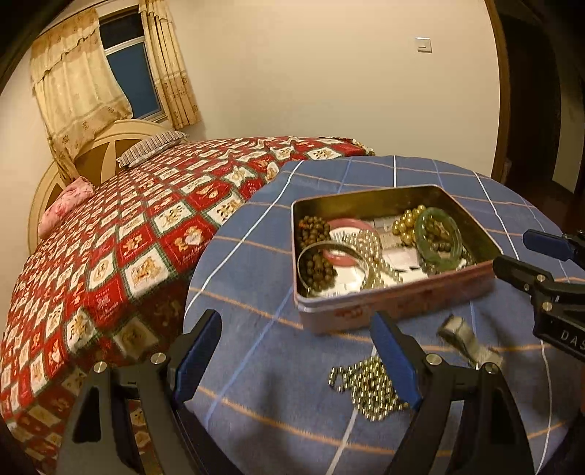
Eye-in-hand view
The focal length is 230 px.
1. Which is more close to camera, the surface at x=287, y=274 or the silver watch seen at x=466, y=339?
The silver watch seen at x=466, y=339.
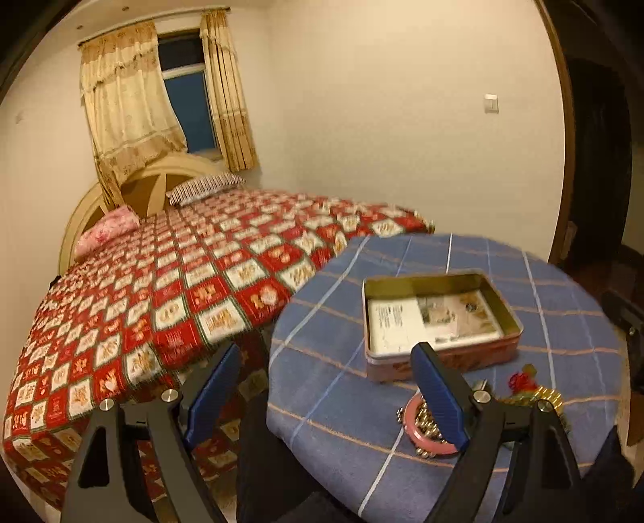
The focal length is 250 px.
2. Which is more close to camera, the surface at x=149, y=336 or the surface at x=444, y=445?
The surface at x=444, y=445.
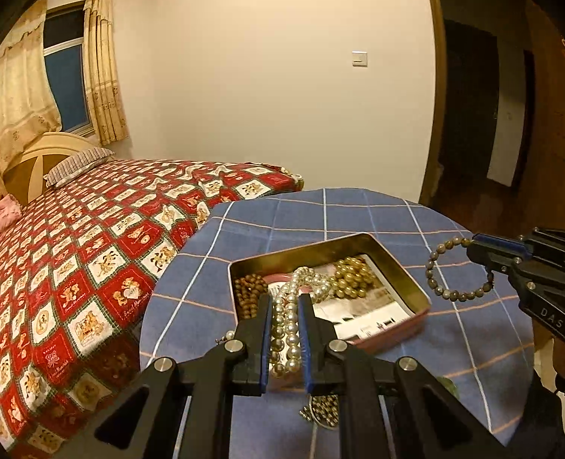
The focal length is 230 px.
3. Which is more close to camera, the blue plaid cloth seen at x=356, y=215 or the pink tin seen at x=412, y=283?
The pink tin.
